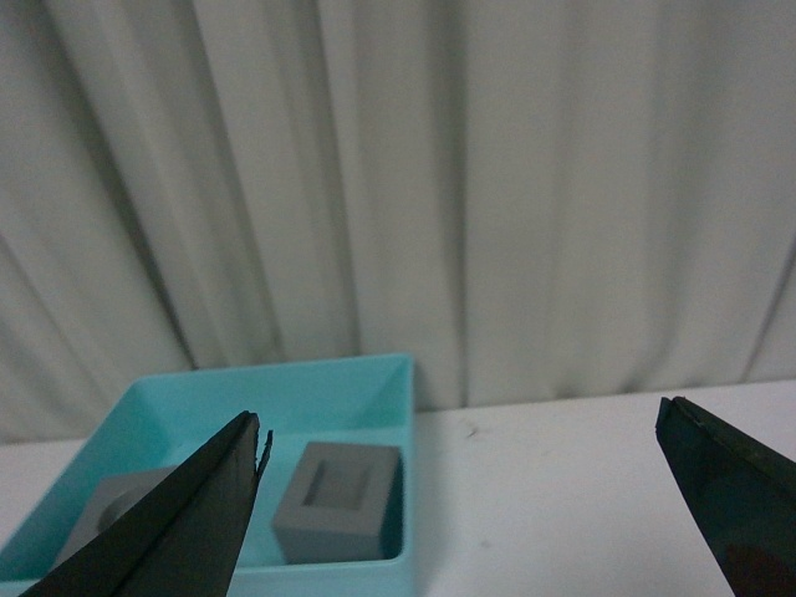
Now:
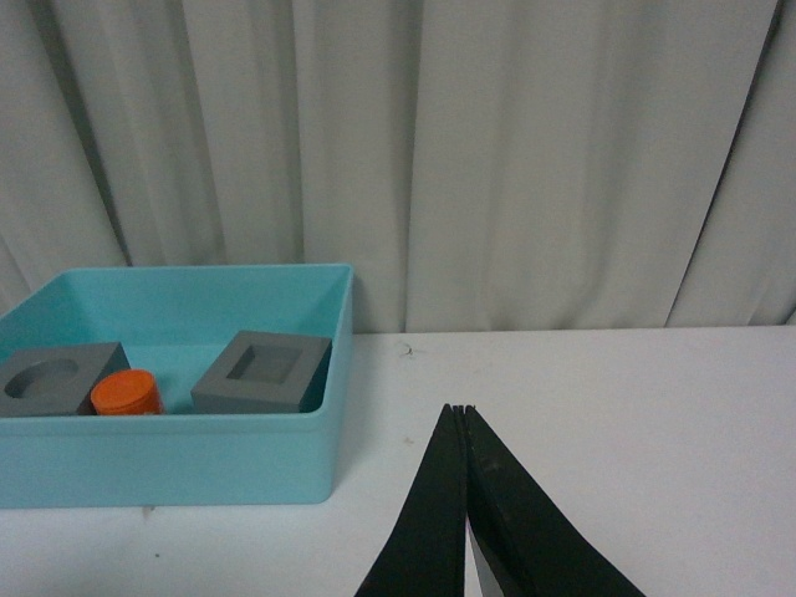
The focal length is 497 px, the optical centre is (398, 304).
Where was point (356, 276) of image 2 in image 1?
[416, 365]
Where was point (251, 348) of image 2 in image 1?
[323, 464]
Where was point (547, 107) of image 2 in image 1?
[601, 187]
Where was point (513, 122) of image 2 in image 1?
[566, 206]
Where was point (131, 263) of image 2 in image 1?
[194, 361]
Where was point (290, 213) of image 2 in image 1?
[344, 310]
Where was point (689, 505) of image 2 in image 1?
out of view
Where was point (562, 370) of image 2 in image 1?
[637, 444]
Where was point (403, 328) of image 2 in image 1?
[464, 404]
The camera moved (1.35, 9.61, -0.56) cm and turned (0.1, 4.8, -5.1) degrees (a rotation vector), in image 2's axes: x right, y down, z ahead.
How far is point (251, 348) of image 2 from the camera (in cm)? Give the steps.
Match in image 1: (323, 464)
Lens distortion: small
Corrected for the turn = (323, 464) rotated by (-0.1, -4.8, 5.1) degrees = (265, 458)
Disparity in y = 458 - 348 = 110 px
Pixels from centre = 458 - 304 = 154 px
Depth = (focal length * move down - pixels from centre * move ahead) / disparity = (497 * 9.61 - 154 * (-0.56)) / 110 = (4776.17 - (-86.24)) / 110 = 4862.41 / 110 = 44.2 cm
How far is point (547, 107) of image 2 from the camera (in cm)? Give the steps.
Match in image 1: (601, 187)
Lens distortion: small
Corrected for the turn = (601, 187) rotated by (-0.1, -4.8, 5.1) degrees = (563, 208)
Disparity in y = 208 - 107 = 101 px
Pixels from centre = 208 - 304 = -96 px
Depth = (focal length * move down - pixels from centre * move ahead) / disparity = (497 * 9.61 - (-96) * (-0.56)) / 101 = (4776.17 - 53.76) / 101 = 4722.41 / 101 = 46.8 cm
